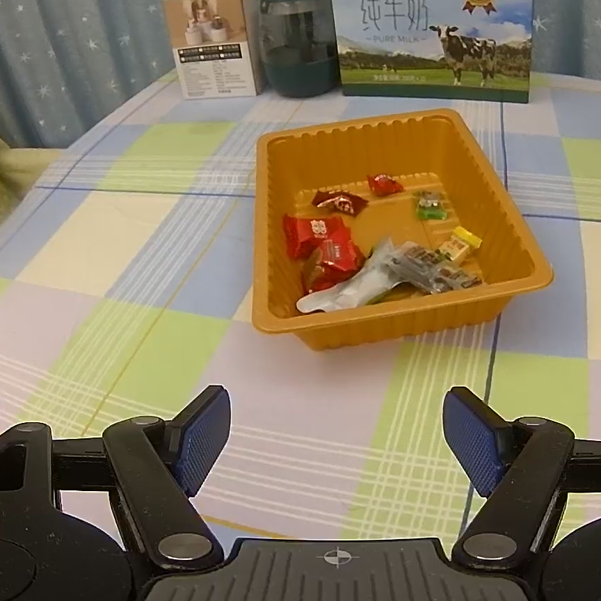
**If this photo were printed across a two-page spread, which page would the orange tray at (428,149) be on, left or right?**
Right.

**With the camera turning leftward, would whatever is at the centre of the current view leave the shot later or earlier than the orange tray at (428,149)?**
Later.

**If only the right half of the picture were kept, would the blue milk box at (428,24) be cropped out?**
No.

